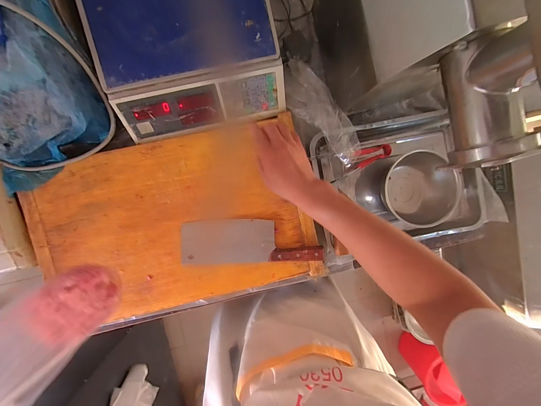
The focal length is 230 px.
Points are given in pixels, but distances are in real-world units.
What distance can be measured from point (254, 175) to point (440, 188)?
17.07 inches

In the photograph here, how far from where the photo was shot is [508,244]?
65.7 cm

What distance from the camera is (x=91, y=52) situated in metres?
0.404

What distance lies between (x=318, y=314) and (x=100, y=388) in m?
0.831

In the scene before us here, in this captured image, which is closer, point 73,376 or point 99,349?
point 73,376

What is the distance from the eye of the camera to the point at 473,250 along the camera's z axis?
2.589ft

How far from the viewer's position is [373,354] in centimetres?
42.9

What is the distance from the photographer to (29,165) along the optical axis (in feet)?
1.499

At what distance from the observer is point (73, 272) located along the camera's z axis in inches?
12.09

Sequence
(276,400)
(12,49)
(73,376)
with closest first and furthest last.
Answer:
(276,400), (12,49), (73,376)

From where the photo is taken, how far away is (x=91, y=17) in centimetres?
40.0

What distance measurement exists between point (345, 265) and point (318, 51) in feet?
1.673

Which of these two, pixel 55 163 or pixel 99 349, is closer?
pixel 55 163

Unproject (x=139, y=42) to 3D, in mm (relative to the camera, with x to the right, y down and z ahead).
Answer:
(-226, -278, 403)

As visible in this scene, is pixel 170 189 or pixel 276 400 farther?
pixel 170 189

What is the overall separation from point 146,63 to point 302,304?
59.7cm

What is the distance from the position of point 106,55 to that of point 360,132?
52.3 cm

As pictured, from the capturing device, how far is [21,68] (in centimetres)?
36.4

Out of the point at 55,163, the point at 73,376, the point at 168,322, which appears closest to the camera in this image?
the point at 55,163

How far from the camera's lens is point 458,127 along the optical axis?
1.075ft

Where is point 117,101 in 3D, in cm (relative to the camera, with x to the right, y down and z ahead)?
(-28.2, -18.8, 42.9)

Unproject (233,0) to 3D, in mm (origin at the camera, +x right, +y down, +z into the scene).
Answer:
(-66, -363, 417)

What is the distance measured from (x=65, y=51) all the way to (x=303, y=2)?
479 millimetres
